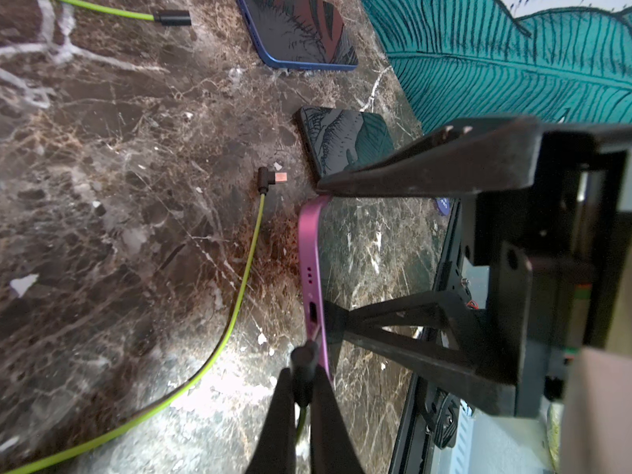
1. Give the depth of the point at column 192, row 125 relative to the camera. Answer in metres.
I'd estimate 0.158 metres.
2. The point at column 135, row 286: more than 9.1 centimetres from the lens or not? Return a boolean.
True
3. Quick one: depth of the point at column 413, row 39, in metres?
Somewhere near 0.435 metres.
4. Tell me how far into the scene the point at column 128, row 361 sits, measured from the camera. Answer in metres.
The camera is 0.115 metres from the point at column 128, row 361.
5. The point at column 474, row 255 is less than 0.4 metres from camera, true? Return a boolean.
True
